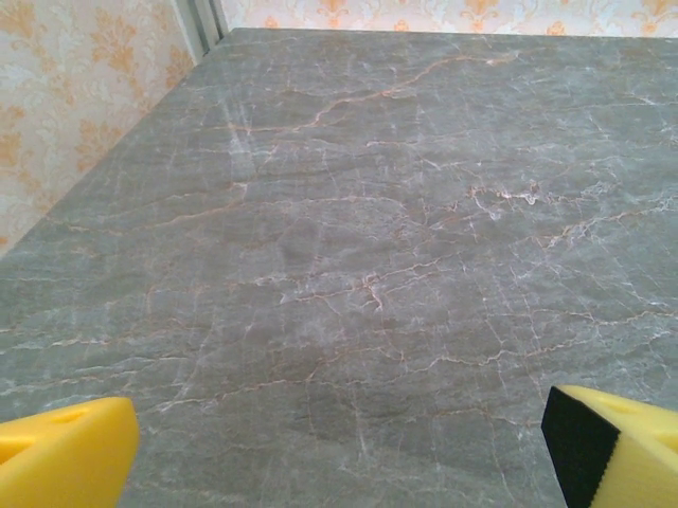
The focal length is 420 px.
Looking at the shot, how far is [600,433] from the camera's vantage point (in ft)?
0.246

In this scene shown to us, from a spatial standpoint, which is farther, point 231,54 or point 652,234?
point 231,54

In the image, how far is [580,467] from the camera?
0.082 m

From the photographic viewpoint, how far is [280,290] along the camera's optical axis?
0.213m

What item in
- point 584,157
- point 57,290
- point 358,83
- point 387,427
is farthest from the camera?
point 358,83

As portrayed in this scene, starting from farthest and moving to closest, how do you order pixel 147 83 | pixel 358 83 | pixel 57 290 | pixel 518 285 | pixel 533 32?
pixel 147 83 → pixel 533 32 → pixel 358 83 → pixel 57 290 → pixel 518 285

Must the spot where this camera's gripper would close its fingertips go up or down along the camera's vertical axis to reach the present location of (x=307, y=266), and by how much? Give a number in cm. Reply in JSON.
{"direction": "up", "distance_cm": 2.9}

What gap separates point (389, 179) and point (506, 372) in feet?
0.442

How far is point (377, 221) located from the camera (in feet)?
0.778

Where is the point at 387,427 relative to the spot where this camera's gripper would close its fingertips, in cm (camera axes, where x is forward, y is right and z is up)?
(7.1, 2.0, -3.4)

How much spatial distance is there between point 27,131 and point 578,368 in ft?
1.252

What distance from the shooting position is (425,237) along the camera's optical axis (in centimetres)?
22.6

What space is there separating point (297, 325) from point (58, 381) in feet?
0.373

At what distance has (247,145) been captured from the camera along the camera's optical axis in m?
0.299

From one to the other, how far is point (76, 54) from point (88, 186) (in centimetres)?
13.0

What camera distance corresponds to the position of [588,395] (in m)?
0.083

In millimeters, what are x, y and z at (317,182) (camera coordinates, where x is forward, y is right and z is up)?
(265, -10, 46)

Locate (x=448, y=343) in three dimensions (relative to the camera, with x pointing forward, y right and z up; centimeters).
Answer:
(18.5, 5.1, -3.9)

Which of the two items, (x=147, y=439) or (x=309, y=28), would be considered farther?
(x=309, y=28)

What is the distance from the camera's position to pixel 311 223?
24.2 centimetres

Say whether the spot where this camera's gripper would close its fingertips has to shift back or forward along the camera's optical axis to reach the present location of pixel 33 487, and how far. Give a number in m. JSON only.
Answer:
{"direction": "back", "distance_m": 0.028}

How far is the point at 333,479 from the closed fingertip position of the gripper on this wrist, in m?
0.078

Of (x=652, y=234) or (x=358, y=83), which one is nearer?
(x=652, y=234)

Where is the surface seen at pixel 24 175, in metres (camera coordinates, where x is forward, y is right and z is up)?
(0.309, -0.232, 0.060)

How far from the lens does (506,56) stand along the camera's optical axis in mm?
345

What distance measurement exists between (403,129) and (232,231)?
0.140 m

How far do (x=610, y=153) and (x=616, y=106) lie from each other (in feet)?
0.186
